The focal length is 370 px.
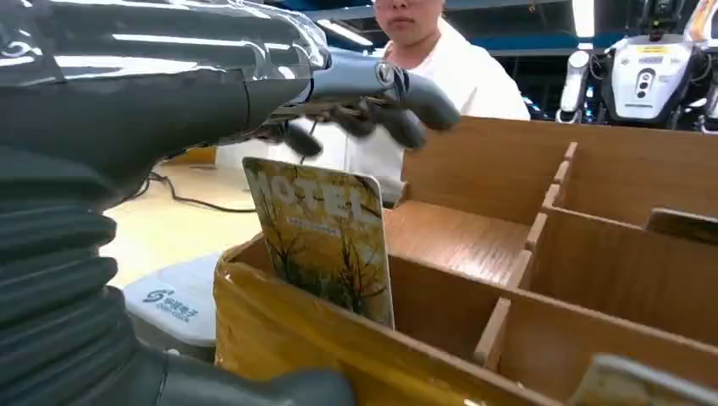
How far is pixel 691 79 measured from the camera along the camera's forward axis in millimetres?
1428
